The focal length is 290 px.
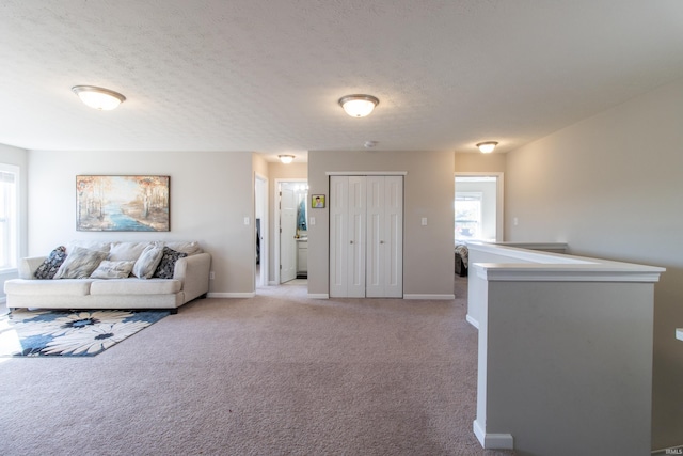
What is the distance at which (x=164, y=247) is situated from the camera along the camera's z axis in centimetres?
429

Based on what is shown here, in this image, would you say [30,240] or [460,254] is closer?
[30,240]

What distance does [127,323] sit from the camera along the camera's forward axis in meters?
3.45

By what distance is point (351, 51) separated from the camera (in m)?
1.87

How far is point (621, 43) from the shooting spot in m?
1.77

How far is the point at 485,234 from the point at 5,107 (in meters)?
9.25

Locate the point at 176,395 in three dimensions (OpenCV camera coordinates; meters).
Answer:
(-1.16, 1.18, 2.03)

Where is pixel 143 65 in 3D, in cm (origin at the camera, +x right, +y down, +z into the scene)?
(-141, -116, 207)

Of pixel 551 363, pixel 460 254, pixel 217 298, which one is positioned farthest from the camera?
pixel 460 254

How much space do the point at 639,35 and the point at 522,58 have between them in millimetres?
590

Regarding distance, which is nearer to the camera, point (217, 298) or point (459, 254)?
point (217, 298)

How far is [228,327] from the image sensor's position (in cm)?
333

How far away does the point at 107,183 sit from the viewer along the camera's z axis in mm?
4555

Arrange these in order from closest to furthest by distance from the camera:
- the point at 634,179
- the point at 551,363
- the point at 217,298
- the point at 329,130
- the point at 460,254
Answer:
1. the point at 551,363
2. the point at 634,179
3. the point at 329,130
4. the point at 217,298
5. the point at 460,254

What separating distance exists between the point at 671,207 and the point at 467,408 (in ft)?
7.50

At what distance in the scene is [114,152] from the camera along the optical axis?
459 centimetres

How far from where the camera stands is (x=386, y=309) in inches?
159

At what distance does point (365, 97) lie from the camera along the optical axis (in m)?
2.52

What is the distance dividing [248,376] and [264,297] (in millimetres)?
2407

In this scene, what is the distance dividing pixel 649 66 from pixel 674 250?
4.60 feet

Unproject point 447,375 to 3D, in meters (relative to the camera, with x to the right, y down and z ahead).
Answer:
(0.85, 1.18, 2.32)

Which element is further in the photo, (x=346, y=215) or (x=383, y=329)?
(x=346, y=215)

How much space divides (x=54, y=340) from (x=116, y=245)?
178cm
